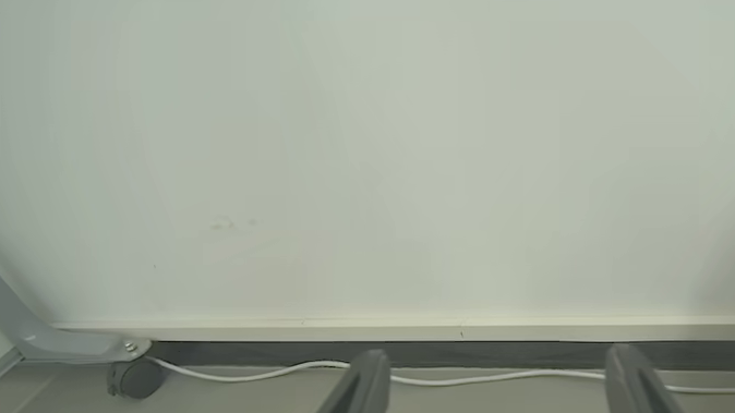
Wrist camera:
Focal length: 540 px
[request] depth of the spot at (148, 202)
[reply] It's 70.7 cm away.
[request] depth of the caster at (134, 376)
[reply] It's 78.5 cm away.
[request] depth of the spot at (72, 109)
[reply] It's 67.3 cm away.
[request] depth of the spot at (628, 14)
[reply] It's 42.3 cm away.
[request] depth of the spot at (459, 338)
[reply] It's 62.9 cm away.
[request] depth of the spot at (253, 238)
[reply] It's 68.0 cm away.
